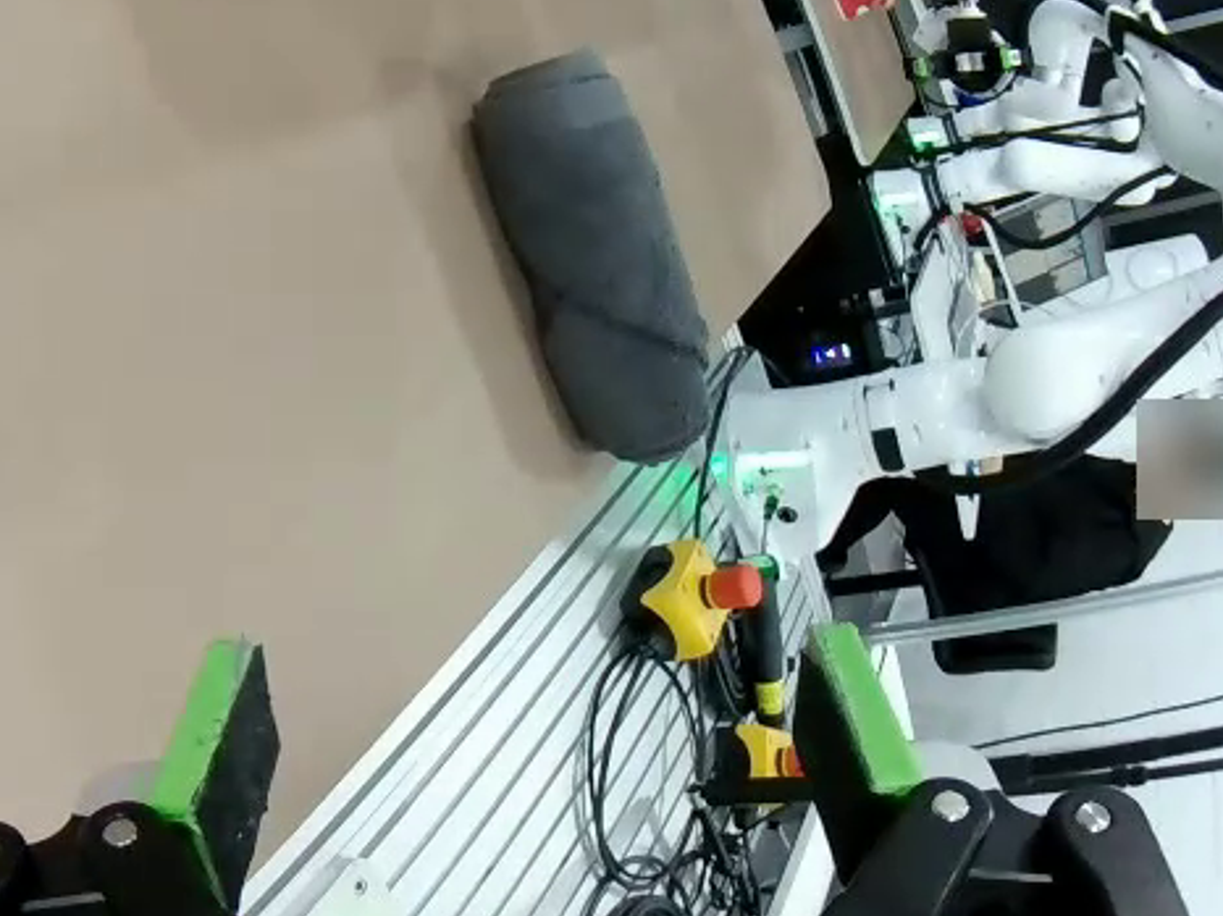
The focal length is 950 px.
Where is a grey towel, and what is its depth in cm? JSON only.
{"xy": [594, 250], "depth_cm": 44.4}
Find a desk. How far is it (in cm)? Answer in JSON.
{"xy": [27, 329], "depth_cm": 26.1}
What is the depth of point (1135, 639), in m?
2.50
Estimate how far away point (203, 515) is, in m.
0.30
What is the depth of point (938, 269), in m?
2.18
